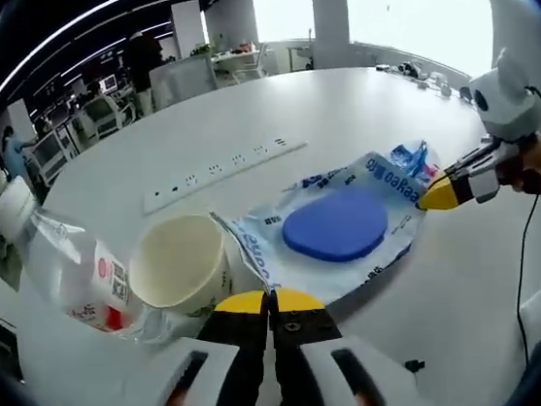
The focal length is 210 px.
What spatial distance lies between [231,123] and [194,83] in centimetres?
101.1

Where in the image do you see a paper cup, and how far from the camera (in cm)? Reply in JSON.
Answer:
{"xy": [177, 264], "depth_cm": 13.4}

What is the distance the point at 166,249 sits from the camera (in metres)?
0.133

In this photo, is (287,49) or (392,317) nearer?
(392,317)

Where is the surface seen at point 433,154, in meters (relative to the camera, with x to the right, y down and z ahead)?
(0.274, -0.079, 0.257)

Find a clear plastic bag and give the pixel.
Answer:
[287, 271]

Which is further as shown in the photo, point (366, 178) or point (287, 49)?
point (287, 49)

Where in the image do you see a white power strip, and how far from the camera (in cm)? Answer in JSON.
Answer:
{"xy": [224, 163], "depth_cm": 32.8}

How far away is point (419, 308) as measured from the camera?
5.40 inches

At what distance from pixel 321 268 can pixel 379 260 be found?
57 millimetres

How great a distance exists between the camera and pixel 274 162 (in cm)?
31.4

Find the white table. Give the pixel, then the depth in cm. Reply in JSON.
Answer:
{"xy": [273, 114], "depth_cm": 45.8}

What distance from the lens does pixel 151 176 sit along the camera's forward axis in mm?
333

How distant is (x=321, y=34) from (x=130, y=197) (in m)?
3.112

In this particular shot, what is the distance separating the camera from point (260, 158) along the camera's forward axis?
0.326m

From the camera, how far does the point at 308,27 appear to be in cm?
225.6

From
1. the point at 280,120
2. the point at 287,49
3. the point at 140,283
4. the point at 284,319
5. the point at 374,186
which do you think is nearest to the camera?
the point at 284,319

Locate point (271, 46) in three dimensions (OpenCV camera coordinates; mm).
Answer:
(19, -3005, 3098)

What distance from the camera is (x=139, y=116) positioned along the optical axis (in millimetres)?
2115

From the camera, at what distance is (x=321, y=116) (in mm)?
429

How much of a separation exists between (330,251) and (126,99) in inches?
118.69

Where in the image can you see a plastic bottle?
(54, 262)
